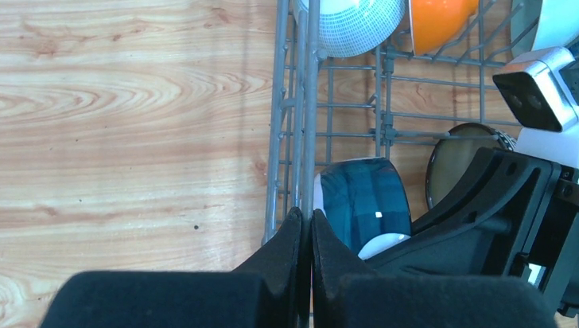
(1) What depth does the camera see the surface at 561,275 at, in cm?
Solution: 15.9 centimetres
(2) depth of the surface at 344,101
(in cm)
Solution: 38.8 centimetres
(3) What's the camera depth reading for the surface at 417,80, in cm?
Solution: 39.5 centimetres
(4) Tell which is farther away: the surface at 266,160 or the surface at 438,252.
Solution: the surface at 266,160
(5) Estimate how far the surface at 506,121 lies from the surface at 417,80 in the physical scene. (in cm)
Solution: 12.2 centimetres
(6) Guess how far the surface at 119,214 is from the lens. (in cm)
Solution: 35.2 centimetres
